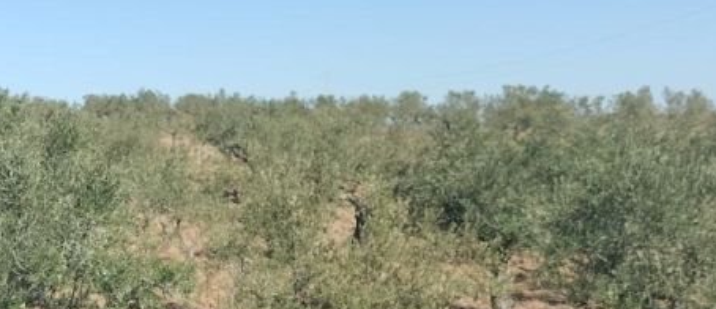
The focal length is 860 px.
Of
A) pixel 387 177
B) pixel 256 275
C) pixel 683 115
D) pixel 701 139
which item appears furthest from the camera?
pixel 683 115

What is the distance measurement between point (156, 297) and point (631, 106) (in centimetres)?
6331

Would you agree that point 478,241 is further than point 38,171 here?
Yes

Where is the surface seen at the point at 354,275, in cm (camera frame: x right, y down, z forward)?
(-8, 240, 1709)

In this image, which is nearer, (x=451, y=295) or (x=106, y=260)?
(x=106, y=260)

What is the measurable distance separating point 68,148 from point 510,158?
519 inches

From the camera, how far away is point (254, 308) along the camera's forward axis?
17.3m

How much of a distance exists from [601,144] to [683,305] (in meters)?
6.59

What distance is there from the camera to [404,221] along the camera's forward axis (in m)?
19.6

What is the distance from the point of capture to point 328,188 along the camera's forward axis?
19.8 m

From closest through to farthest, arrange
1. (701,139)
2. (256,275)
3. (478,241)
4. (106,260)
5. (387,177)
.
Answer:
(106,260) → (256,275) → (478,241) → (387,177) → (701,139)

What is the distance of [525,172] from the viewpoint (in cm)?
2593

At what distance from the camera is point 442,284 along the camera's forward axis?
711 inches

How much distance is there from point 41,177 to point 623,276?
11.5 metres

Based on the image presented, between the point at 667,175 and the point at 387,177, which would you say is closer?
the point at 667,175

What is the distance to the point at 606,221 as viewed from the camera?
18444mm

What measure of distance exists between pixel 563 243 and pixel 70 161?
1056 cm

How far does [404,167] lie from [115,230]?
1536 cm

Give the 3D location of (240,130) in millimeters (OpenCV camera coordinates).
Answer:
(-7479, -1553, 54614)

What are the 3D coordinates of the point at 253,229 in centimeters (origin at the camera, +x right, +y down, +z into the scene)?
(-227, 162, 1858)

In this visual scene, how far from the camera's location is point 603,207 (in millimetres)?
18644

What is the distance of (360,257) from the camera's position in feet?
57.3

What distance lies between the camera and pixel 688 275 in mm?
17724
